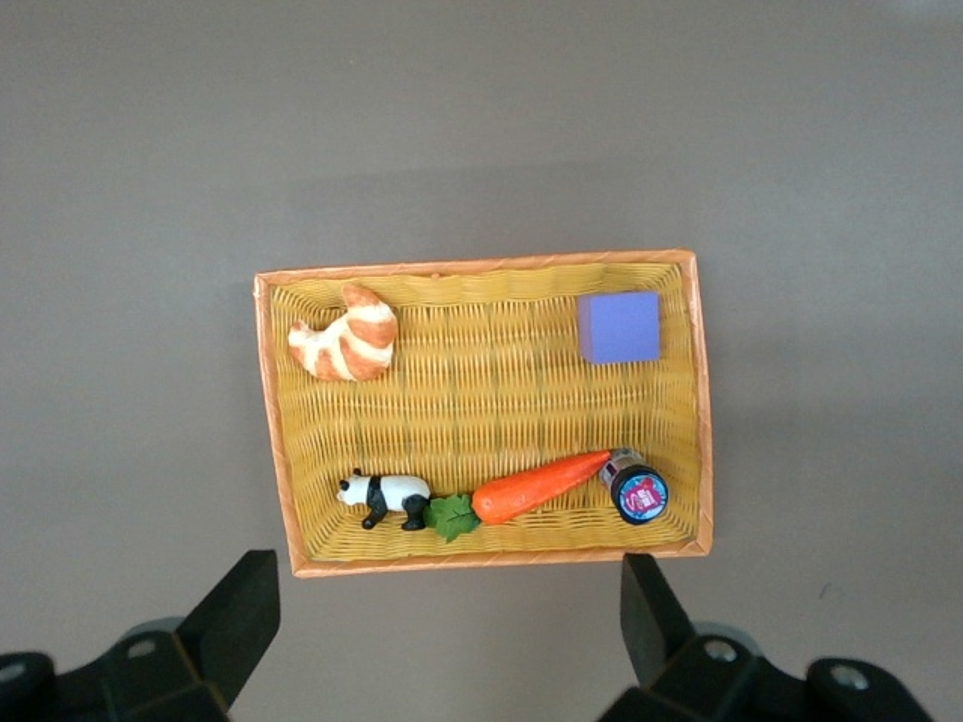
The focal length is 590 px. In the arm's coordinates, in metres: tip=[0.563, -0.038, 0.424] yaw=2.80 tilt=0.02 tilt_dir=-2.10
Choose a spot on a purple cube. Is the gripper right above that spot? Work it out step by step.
Purple cube: pixel (617, 322)
Spot straight below the gripper: (475, 401)
Offset right in the picture ≈ 0.130 m
Offset up in the picture ≈ 0.076 m
Picture right, in the arm's axes = (cos(yaw), sin(yaw)) = (cos(2.80), sin(2.80)) = (-0.942, 0.335)
Picture up, in the arm's axes = (-sin(yaw), cos(yaw)) = (-0.335, -0.942)
Move = offset right · picture right + offset up · picture up = 0.130 · (-0.942, 0.335) + 0.076 · (-0.335, -0.942) = (-0.148, -0.028) m
New position = tip + move = (0.563, -0.038) + (-0.148, -0.028) = (0.415, -0.066) m
Distance to move = √((-0.148)² + (-0.028)²) = 0.151 m
Lined up (within 0.02 m)? 0.151 ≥ 0.02, so no
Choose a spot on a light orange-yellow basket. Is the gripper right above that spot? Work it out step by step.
Light orange-yellow basket: pixel (489, 394)
Spot straight below the gripper: (475, 401)
Offset right in the picture ≈ 0.015 m
Offset up in the picture ≈ 0.006 m
Picture right, in the arm's axes = (cos(yaw), sin(yaw)) = (cos(2.80), sin(2.80)) = (-0.942, 0.335)
Picture up, in the arm's axes = (-sin(yaw), cos(yaw)) = (-0.335, -0.942)
Move = offset right · picture right + offset up · picture up = 0.015 · (-0.942, 0.335) + 0.006 · (-0.335, -0.942) = (-0.016, -0.001) m
New position = tip + move = (0.563, -0.038) + (-0.016, -0.001) = (0.547, -0.039) m
Distance to move = √((-0.016)² + (-0.001)²) = 0.016 m
Lined up (within 0.02 m)? 0.016 < 0.02, so yes
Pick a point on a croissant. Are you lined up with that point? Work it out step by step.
Croissant: pixel (352, 349)
Spot straight below the gripper: (475, 401)
Offset right in the picture ≈ -0.110 m
Offset up in the picture ≈ 0.056 m
Picture right, in the arm's axes = (cos(yaw), sin(yaw)) = (cos(2.80), sin(2.80)) = (-0.942, 0.335)
Picture up, in the arm's axes = (-sin(yaw), cos(yaw)) = (-0.335, -0.942)
Move = offset right · picture right + offset up · picture up = -0.110 · (-0.942, 0.335) + 0.056 · (-0.335, -0.942) = (0.085, -0.090) m
New position = tip + move = (0.563, -0.038) + (0.085, -0.090) = (0.648, -0.128) m
Distance to move = √(0.085² + (-0.090)²) = 0.124 m
Lined up (within 0.02 m)? 0.124 ≥ 0.02, so no
